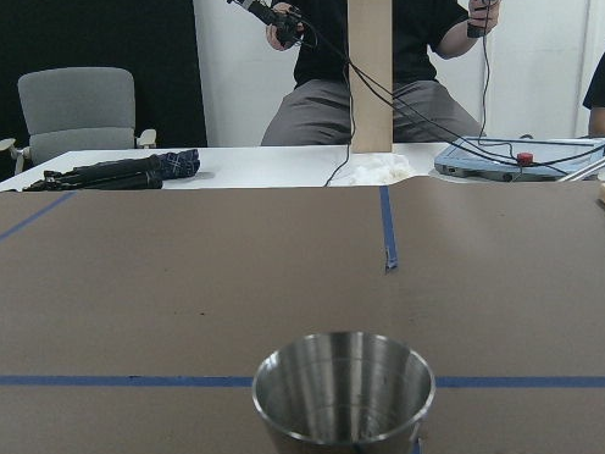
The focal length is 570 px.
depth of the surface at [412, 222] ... 23.0 in
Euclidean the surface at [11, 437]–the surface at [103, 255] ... 9.9 in
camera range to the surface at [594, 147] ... 43.6 in
